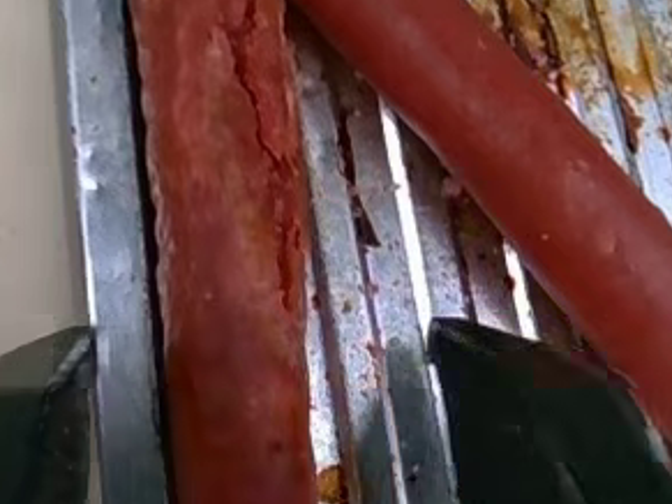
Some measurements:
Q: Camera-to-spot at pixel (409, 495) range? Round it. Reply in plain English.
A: The spot at pixel (409, 495) sits 0.12 metres from the camera.
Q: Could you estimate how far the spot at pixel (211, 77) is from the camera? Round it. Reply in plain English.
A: In camera coordinates, the spot at pixel (211, 77) has a depth of 0.11 metres.
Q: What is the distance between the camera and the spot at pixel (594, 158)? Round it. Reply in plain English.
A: Relative to the camera, the spot at pixel (594, 158) sits at a depth of 0.12 metres.
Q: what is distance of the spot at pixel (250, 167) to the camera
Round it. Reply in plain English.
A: The estimated depth of the spot at pixel (250, 167) from the camera is 0.11 metres.
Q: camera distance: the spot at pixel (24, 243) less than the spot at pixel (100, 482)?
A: no
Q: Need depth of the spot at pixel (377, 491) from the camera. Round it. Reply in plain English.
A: The distance from the camera to the spot at pixel (377, 491) is 0.12 metres.
